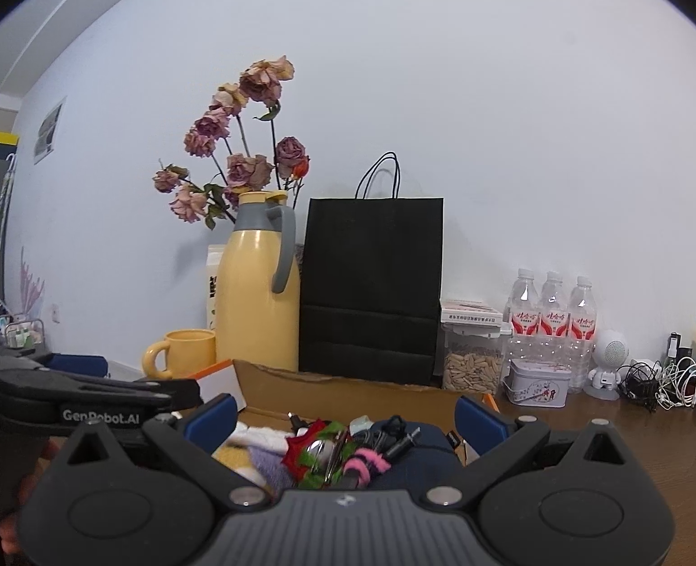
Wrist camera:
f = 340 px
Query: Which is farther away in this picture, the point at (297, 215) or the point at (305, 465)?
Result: the point at (297, 215)
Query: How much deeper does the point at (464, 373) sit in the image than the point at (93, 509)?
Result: 47.9 centimeters
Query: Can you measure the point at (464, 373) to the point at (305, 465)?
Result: 37.2 centimeters
